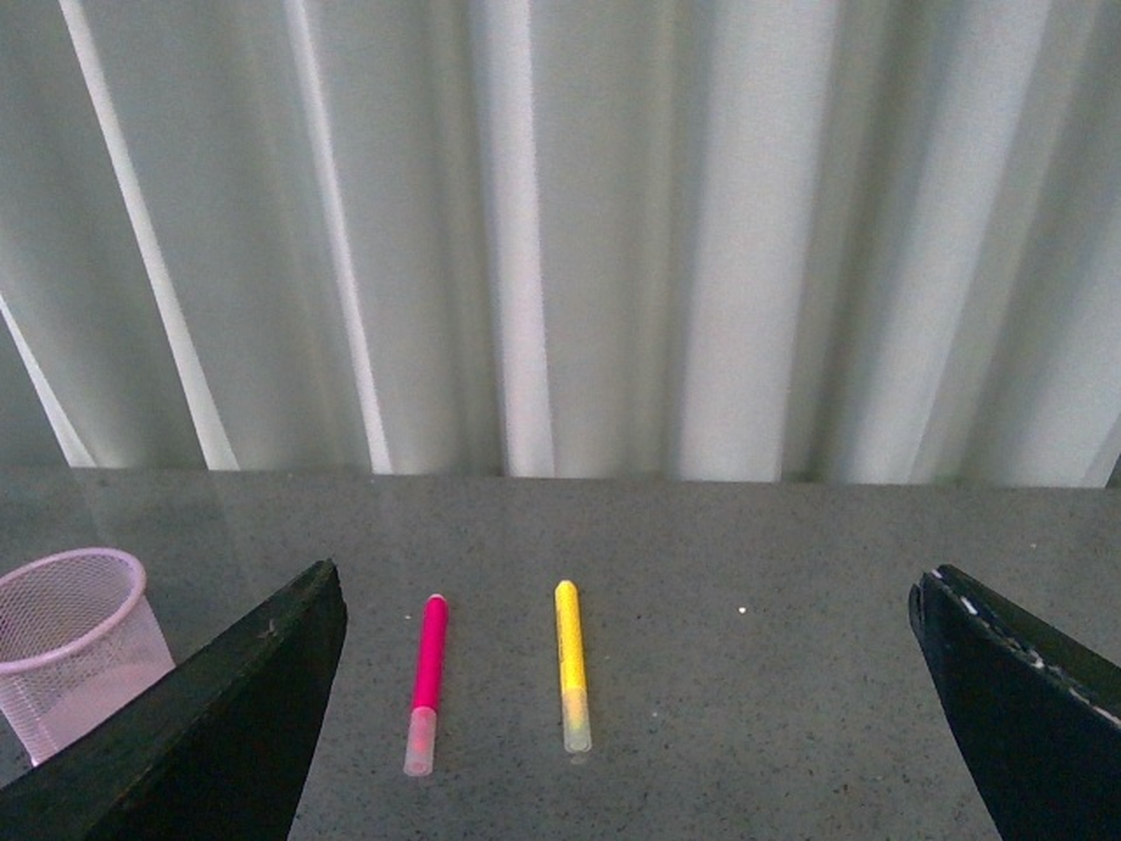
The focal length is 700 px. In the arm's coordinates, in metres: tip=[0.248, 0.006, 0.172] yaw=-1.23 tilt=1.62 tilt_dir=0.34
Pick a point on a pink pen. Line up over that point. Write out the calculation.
Pink pen: at (430, 661)
Spot straight below the gripper: below the picture
Offset right in the picture ≈ -0.101 m
Offset up in the picture ≈ 0.250 m
Picture right, in the arm's axes = (cos(yaw), sin(yaw)) = (cos(-1.23), sin(-1.23)) = (0.334, -0.942)
Picture up, in the arm's axes = (-sin(yaw), cos(yaw)) = (0.942, 0.334)
Move = offset right * picture right + offset up * picture up = -0.101 * (0.334, -0.942) + 0.250 * (0.942, 0.334) = (0.202, 0.179) m
Target = tip + move = (0.248, 0.006) + (0.202, 0.179) = (0.450, 0.185) m
Distance to move = sqrt(0.202^2 + 0.179^2) = 0.270 m
Lined up already (within 0.02 m)? 0.270 >= 0.02, so no
